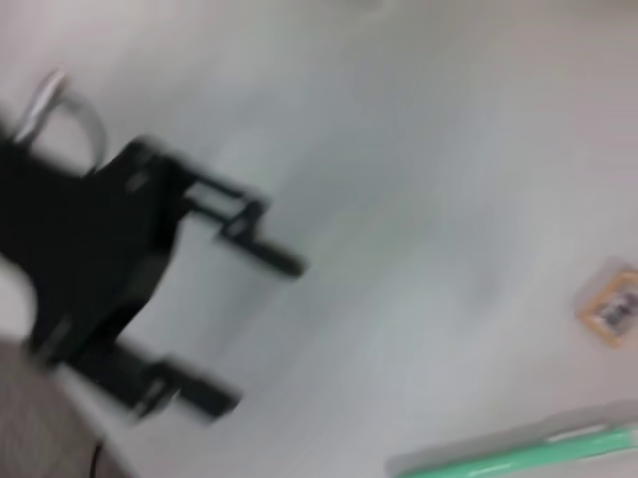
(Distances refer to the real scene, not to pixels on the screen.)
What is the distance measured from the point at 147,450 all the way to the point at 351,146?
0.22 metres

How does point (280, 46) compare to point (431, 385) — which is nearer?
point (431, 385)

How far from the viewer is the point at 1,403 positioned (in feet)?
3.86

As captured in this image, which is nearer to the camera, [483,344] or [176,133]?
[483,344]

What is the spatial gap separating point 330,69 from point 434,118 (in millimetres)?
72

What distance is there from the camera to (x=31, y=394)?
3.770 ft

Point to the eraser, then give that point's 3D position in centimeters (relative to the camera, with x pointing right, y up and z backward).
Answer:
[609,305], at (12.9, -2.9, -27.7)

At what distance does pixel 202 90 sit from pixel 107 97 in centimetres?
7.7

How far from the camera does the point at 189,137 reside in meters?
0.39

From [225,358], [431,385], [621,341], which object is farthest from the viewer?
[225,358]

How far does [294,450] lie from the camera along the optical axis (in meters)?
0.34

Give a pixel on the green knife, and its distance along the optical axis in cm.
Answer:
(519, 453), 28.9 cm

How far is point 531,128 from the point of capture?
1.020 ft

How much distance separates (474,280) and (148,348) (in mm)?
206

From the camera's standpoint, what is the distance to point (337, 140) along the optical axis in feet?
1.15

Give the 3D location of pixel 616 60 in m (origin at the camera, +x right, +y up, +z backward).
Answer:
(0.143, 0.089, -0.300)

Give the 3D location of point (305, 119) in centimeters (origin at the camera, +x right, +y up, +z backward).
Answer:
(-1.2, 7.3, -36.1)

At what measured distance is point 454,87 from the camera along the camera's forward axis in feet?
1.08

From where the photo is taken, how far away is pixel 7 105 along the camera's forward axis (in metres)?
0.45
